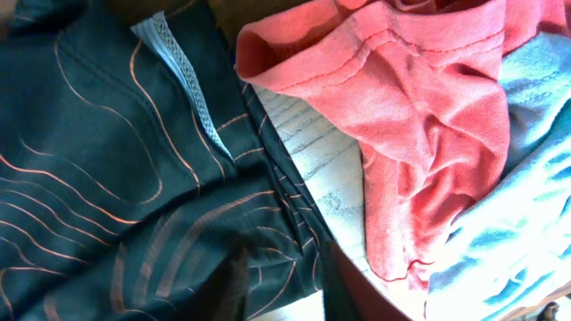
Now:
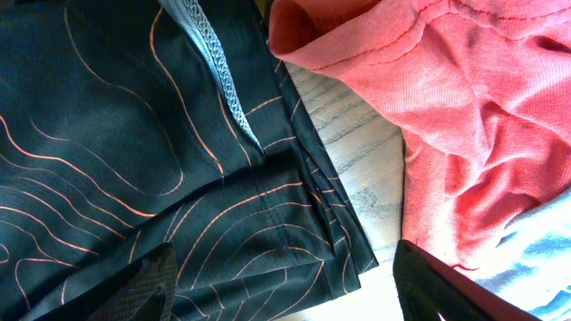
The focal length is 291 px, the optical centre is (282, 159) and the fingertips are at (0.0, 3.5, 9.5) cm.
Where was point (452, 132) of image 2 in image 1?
[397, 142]
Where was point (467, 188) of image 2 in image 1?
[418, 190]
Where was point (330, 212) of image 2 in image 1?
[298, 215]
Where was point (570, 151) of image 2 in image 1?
[492, 156]
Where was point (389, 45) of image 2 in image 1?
[336, 71]
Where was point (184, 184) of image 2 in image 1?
[163, 193]
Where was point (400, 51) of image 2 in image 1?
[345, 75]
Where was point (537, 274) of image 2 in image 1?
[481, 264]
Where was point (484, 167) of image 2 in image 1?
[429, 171]
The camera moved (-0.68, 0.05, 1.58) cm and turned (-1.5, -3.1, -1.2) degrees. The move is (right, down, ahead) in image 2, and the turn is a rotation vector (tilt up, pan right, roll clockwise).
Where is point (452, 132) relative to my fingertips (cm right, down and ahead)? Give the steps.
In image 1: (397, 142)
Lens distortion: small
With the camera's turn undone = (397, 142) rotated by (1.5, 3.1, 1.2) degrees = (416, 136)
Parallax in x = 416 - 452 = -36 px
Pixels from centre = 416 - 282 = 134 px
Depth = (focal length * move right - pixels from centre * move ahead) / parallax = (291 * (-0.68) - 134 * 1.58) / (-36) = (-197.88 - 211.72) / (-36) = -409.6 / (-36) = 11.4 cm
Right of the camera = (x - centre x) * depth / focal length = (452 - 282) * 11.4 / 291 = 6.7 cm
Down from the camera = (y - centre y) * depth / focal length = (132 - 159) * 11.4 / 291 = -1.1 cm
Offset = (right, down, depth) - fingertips = (6.7, -1.1, 11.4) - (0.0, 3.5, 9.5) = (6.7, -4.6, 1.9) cm
Between the fingers? no
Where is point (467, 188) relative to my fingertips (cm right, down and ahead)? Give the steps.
In image 1: (418, 190)
Lens distortion: small
With the camera's turn undone = (418, 190) rotated by (1.5, 3.1, 1.2) degrees = (437, 186)
Parallax in x = 437 - 467 = -30 px
Pixels from centre = 437 - 282 = 155 px
Depth = (focal length * move right - pixels from centre * move ahead) / parallax = (291 * (-0.68) - 155 * 1.58) / (-30) = (-197.88 - 244.9) / (-30) = -442.78 / (-30) = 14.8 cm
Right of the camera = (x - centre x) * depth / focal length = (467 - 282) * 14.8 / 291 = 9.4 cm
Down from the camera = (y - centre y) * depth / focal length = (188 - 159) * 14.8 / 291 = 1.5 cm
Offset = (right, down, depth) - fingertips = (9.4, 1.5, 14.8) - (0.0, 3.5, 9.5) = (9.4, -2.0, 5.3) cm
Between the fingers? no
